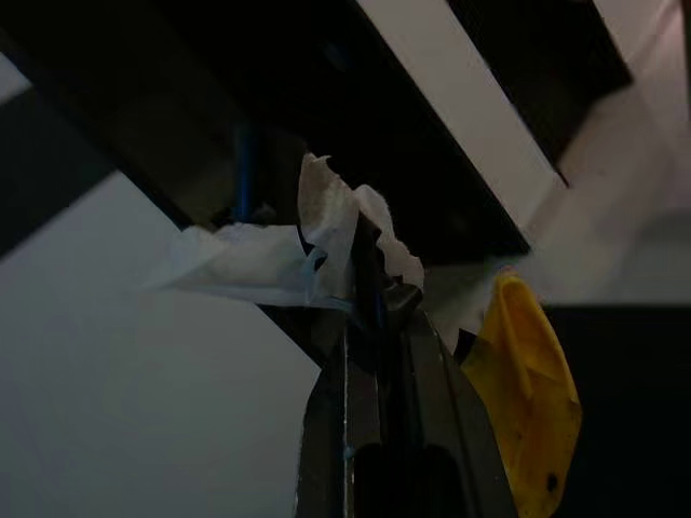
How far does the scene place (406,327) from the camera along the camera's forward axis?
90mm

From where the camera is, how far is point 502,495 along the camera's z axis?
0.065 metres

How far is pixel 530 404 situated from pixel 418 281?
0.127 ft

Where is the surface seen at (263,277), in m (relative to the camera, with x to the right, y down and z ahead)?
(-0.021, 0.006, 0.110)

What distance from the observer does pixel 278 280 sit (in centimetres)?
10.8

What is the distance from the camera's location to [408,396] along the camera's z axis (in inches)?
2.94

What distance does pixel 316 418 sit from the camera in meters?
0.074

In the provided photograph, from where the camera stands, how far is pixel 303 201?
0.336ft

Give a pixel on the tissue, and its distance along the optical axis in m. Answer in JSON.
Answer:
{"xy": [314, 254], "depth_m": 0.102}

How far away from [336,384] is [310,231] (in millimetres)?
37

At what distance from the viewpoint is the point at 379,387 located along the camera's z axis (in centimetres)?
7.7

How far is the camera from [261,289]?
0.112 metres

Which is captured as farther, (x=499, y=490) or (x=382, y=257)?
(x=382, y=257)

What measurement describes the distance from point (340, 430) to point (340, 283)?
3.6cm

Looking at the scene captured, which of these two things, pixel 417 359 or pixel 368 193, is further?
pixel 368 193

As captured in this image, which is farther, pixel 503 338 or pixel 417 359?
pixel 503 338

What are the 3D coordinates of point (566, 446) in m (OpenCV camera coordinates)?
(0.053, 0.047, 0.106)

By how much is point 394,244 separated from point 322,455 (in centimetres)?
5.7
